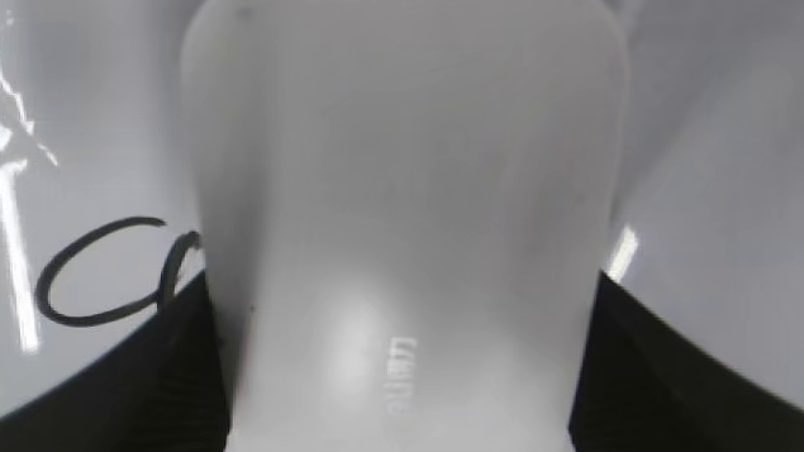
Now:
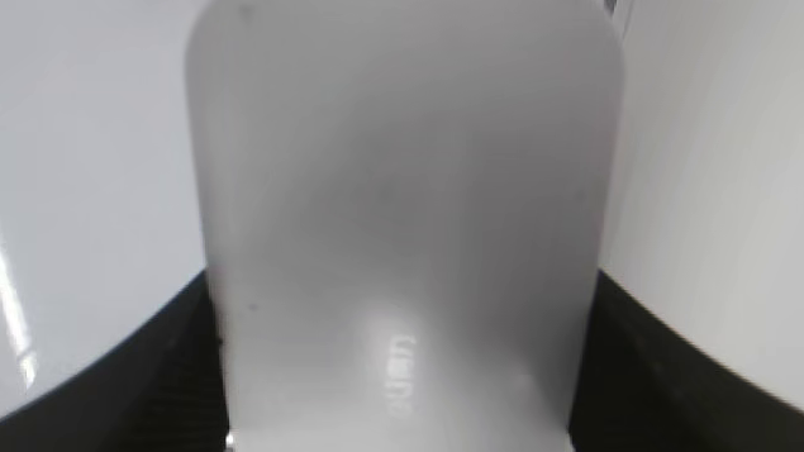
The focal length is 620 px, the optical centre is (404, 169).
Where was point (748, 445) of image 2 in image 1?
on the gripper
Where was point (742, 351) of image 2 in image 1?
out of view
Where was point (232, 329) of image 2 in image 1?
moved
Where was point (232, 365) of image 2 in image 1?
moved
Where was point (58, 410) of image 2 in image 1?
on the gripper
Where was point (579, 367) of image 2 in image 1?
on the gripper
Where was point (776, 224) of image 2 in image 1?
out of view
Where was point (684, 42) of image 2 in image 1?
out of view
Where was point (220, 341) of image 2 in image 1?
on the gripper
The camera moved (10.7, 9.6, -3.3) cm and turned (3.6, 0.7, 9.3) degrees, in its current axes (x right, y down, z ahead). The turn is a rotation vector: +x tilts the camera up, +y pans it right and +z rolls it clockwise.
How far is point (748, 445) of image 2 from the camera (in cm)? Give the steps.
In image 1: it moves with the camera, so can't triangulate
Depth ≈ 6.3 cm
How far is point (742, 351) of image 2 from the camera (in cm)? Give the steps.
In image 1: out of view, so can't triangulate
Depth ≈ 28.4 cm
